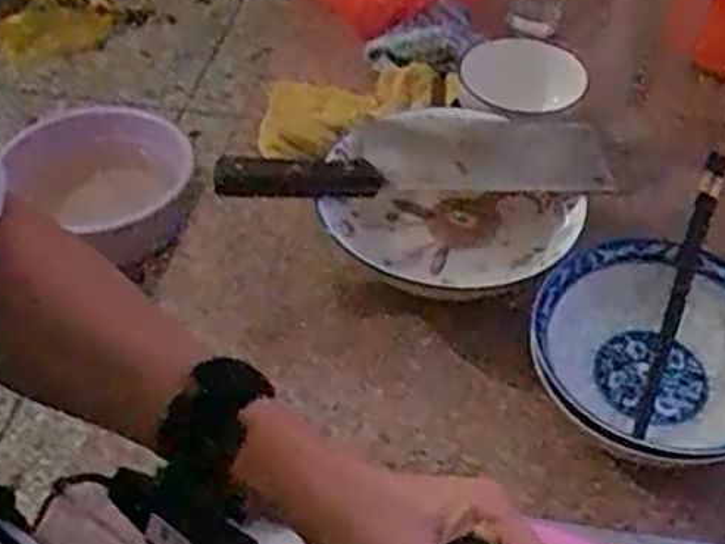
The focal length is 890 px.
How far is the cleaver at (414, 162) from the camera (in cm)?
67.7
